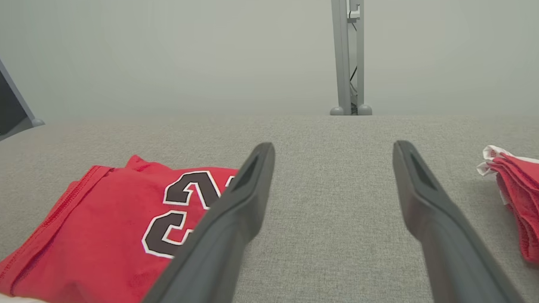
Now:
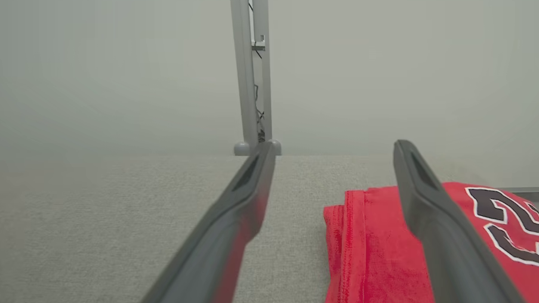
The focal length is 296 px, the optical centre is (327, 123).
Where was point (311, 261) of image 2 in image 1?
hidden
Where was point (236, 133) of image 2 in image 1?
[332, 100]
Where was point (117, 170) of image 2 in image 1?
[255, 125]
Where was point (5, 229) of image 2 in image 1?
[190, 164]
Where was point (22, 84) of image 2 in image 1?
[163, 62]
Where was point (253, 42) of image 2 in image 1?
[348, 14]
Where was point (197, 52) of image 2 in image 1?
[300, 26]
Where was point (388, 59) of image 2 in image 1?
[484, 20]
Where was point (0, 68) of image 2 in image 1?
[146, 50]
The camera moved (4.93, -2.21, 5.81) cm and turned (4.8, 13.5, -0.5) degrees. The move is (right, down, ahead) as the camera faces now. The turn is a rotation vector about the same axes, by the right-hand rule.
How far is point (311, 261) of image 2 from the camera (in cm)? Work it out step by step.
Same point in image 1: hidden, so can't triangulate
Estimated depth: about 27.4 cm
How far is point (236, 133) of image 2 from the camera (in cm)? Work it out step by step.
Same point in image 1: (332, 100)
Lens distortion: small
With the camera's turn undone = (332, 100) rotated by (-4.8, -13.5, 0.5) degrees = (261, 124)
Parallax in x = 261 - 236 = 25 px
Pixels from centre = 261 - 327 = -66 px
Depth = (focal length * move right - pixels from centre * move ahead) / parallax = (296 * 4.93 - (-66) * 5.81) / 25 = (1459.28 - (-383.46)) / 25 = 1842.74 / 25 = 73.7 cm
